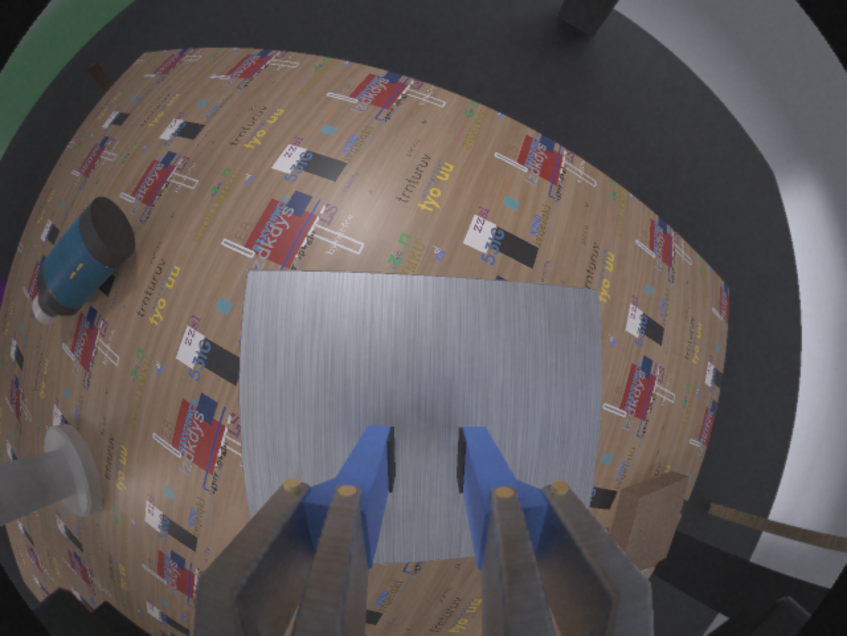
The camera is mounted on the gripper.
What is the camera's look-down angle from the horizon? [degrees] Approximately 79 deg.
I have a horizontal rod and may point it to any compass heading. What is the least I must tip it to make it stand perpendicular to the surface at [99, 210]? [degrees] Approximately 0 deg.
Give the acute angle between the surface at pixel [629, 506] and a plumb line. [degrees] Approximately 0 deg.
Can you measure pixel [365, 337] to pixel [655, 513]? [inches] Approximately 11.3 inches.
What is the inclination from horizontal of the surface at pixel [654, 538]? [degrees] Approximately 0 deg.
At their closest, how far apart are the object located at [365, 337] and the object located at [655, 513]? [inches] Approximately 3.1 inches.
